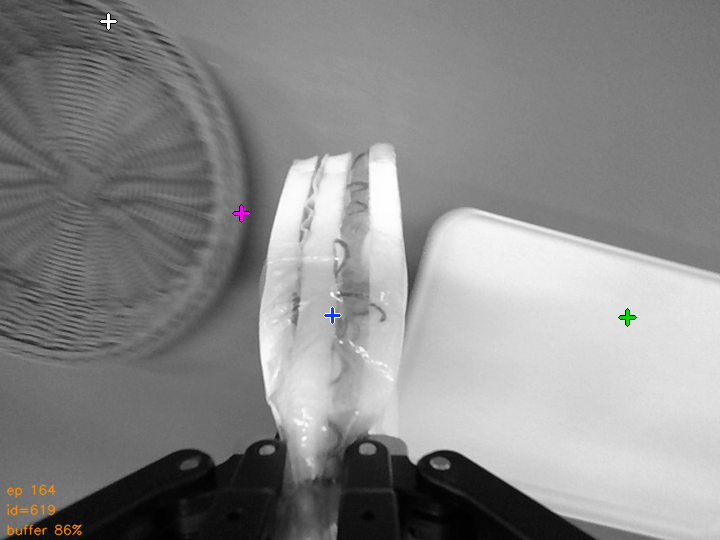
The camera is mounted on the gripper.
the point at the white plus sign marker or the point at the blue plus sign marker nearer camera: The point at the blue plus sign marker
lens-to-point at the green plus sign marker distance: 15.7 inches
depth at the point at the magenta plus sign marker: 13.1 inches
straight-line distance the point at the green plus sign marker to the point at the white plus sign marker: 19.2 inches
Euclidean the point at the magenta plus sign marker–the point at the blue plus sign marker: 8.4 inches
